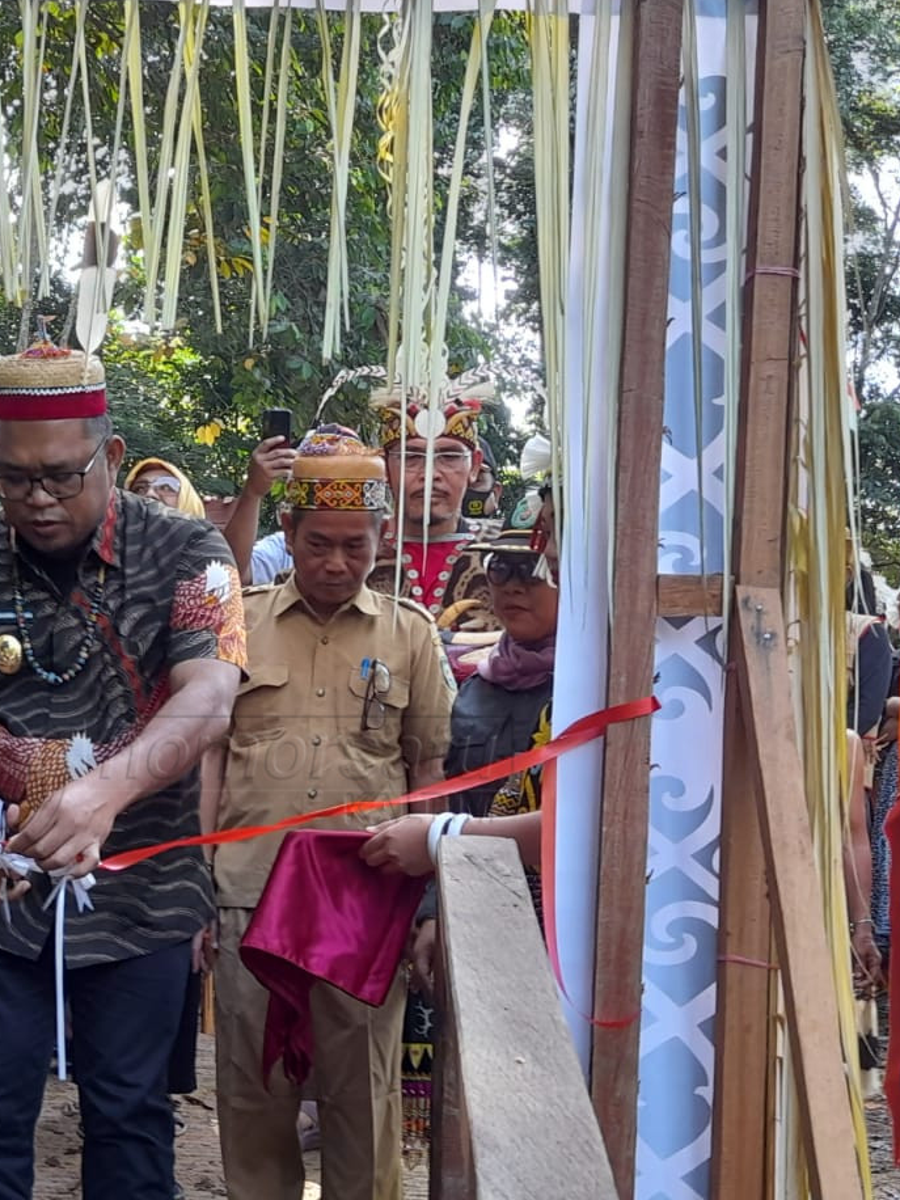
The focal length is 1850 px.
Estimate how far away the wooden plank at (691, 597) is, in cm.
275.2
